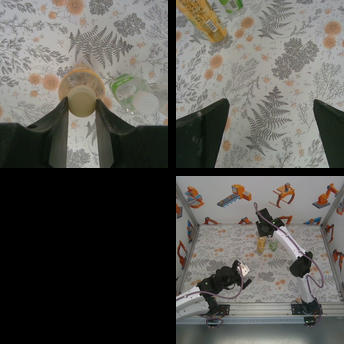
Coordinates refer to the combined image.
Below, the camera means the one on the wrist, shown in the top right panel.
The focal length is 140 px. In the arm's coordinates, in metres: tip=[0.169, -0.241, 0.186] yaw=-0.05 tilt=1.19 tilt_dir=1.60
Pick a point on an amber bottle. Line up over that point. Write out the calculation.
Amber bottle: pixel (204, 19)
Spot straight below the gripper: (286, 115)
Gap right in the picture ~ -0.171 m
Gap up in the picture ~ 0.208 m
Picture right, in the arm's axes = (cos(yaw), sin(yaw)) = (cos(-0.05), sin(-0.05)) = (0.999, -0.050)
Picture up, in the arm's axes = (-sin(yaw), cos(yaw)) = (0.050, 0.999)
Move = gap right * picture right + gap up * picture up = -0.171 * (0.999, -0.050) + 0.208 * (0.050, 0.999) = (-0.160, 0.216) m
Target = tip + move = (0.169, -0.241) + (-0.160, 0.216) = (0.009, -0.025) m
Length of the move = sqrt((-0.160)**2 + 0.216**2) = 0.269 m
Already lined up (within 0.02 m)? 0.269 >= 0.02, so no
